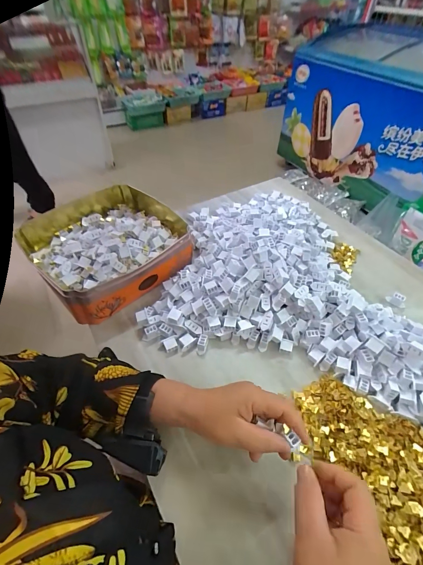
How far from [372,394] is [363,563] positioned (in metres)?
0.218

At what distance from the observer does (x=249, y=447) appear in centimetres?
29.1

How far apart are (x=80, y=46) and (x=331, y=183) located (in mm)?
1985

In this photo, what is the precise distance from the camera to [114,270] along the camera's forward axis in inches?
18.67

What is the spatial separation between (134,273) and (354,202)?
1.791 m

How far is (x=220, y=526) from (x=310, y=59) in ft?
7.355

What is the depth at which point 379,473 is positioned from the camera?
319 mm

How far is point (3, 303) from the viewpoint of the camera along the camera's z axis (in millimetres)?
1330

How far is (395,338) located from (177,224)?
426 millimetres

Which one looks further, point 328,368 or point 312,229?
point 312,229

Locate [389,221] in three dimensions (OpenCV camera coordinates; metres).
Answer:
(0.951, -0.327, 1.506)

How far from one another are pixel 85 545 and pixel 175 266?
40.1cm

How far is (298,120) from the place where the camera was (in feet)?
6.355

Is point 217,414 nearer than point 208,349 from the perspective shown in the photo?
Yes

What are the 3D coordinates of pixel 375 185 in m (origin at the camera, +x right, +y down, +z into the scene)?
(0.989, -0.586, 1.701)

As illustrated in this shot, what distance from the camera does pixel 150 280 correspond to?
0.497 meters

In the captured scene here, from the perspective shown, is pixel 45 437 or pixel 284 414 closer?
pixel 45 437

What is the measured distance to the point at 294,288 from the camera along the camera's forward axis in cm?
43.7

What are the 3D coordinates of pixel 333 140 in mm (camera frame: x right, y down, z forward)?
(784, -913, 1819)

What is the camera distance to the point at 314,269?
461 mm

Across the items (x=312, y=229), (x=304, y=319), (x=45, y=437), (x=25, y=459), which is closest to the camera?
(x=25, y=459)

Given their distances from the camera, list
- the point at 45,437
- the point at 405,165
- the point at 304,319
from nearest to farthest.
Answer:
the point at 45,437 < the point at 304,319 < the point at 405,165

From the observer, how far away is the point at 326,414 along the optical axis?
37.2 centimetres
